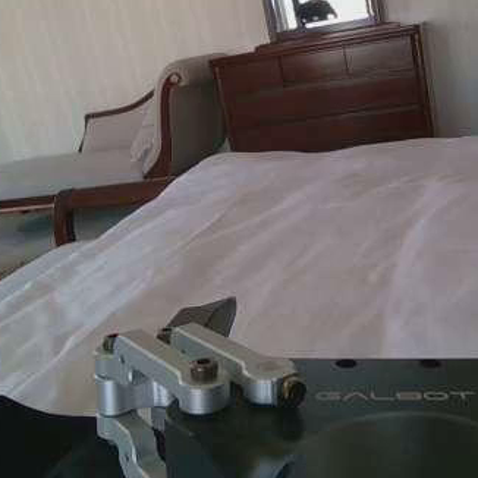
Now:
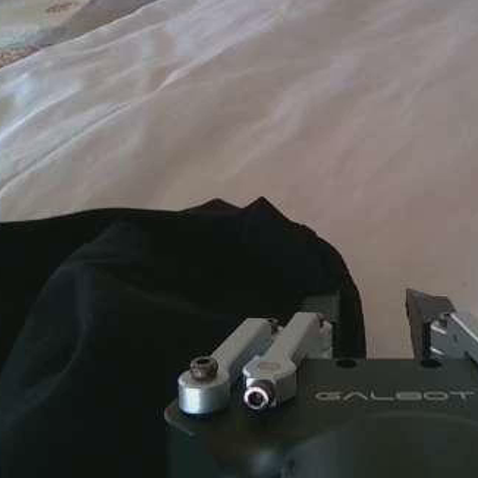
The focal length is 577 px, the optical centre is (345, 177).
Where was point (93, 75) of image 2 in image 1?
[2, 349]
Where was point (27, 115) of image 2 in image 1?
out of view
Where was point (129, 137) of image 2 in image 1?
[47, 393]
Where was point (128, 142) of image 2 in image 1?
[47, 397]
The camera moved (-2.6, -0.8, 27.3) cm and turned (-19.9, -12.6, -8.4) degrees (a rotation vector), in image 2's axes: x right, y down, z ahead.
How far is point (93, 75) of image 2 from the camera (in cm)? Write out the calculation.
Match in image 1: (2, 349)
Lens distortion: small
Corrected for the turn = (2, 349) rotated by (19.9, 12.6, 8.4) degrees = (158, 101)
Disparity in x = 158 - 93 = 65 px
Pixels from centre = 158 - 345 = -187 px
Depth = (focal length * move right - pixels from centre * move ahead) / disparity = (577 * (-2.6) - (-187) * 27.3) / 65 = (-1500.2 - (-5105.1)) / 65 = 3604.9 / 65 = 55.5 cm
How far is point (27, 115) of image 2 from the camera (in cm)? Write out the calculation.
Match in image 1: out of view, so can't triangulate
Depth by eye ≈ 49.9 cm
